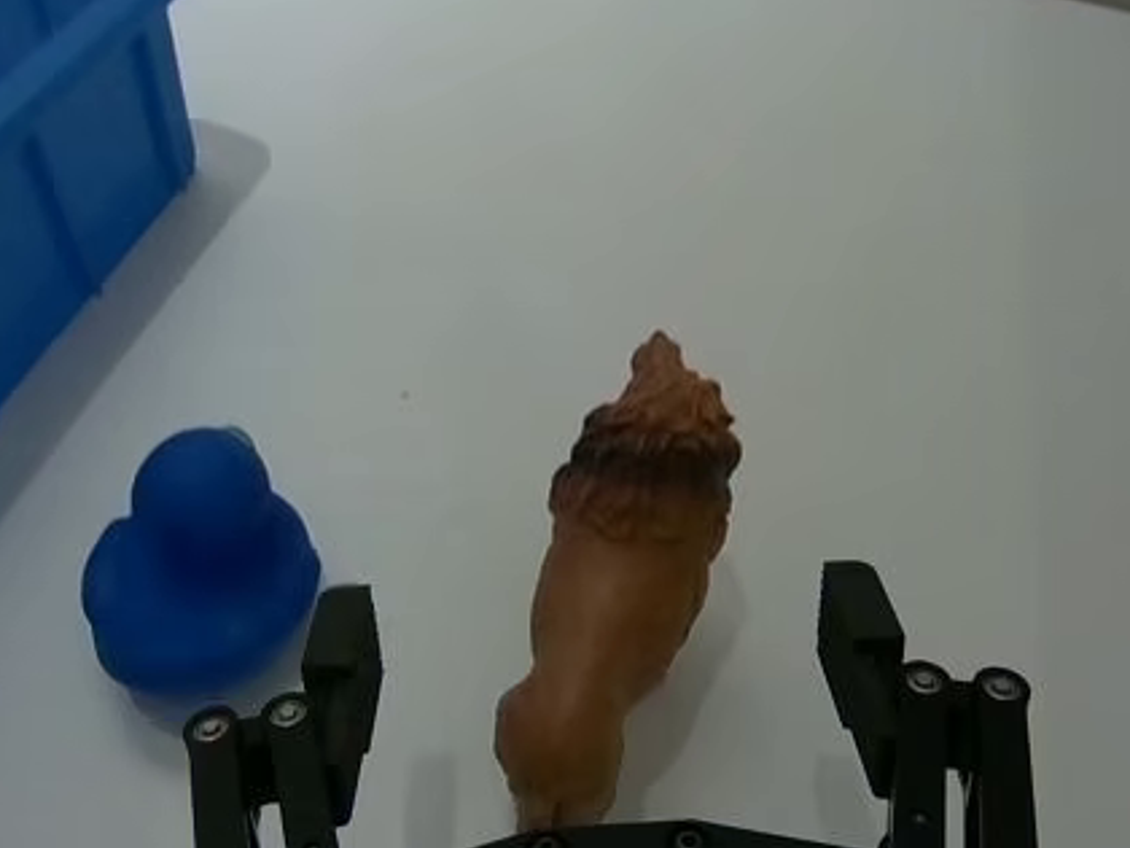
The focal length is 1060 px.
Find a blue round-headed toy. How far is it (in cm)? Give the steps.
Location: (200, 582)
Opposite edges: (94, 633), (290, 505)
Span in the image = sqrt((290 - 94)^2 + (633 - 505)^2) = 234 px
Actual span: about 4.4 cm
Depth = focal length * actual span / span in the image = 1060 * 4.4 / 234 = 19.9 cm
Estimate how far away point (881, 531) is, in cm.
26.4
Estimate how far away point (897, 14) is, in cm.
41.8
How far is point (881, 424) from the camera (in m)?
0.288
